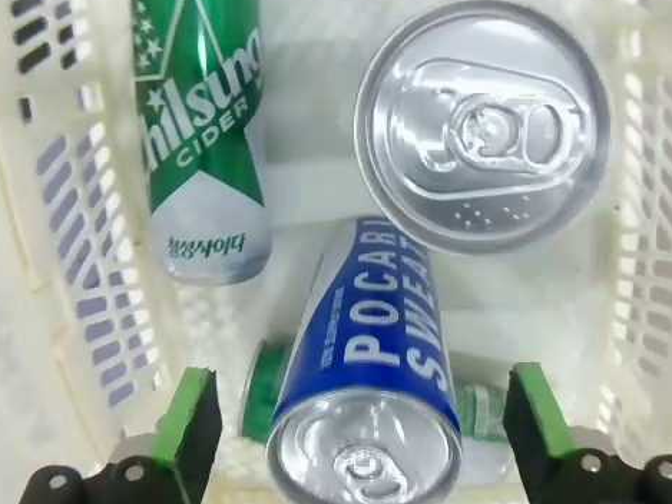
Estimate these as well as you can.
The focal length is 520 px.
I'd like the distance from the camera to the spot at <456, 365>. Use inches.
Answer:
10.4 inches, roughly.
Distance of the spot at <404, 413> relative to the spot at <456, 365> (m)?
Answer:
Around 0.160 meters.
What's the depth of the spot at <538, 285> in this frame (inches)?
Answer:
Maybe 9.6 inches.
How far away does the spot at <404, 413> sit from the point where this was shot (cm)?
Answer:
It's 11.3 centimeters away.
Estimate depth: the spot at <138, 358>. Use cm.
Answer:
Maybe 23.6 centimeters.
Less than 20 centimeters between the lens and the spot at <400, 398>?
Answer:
yes
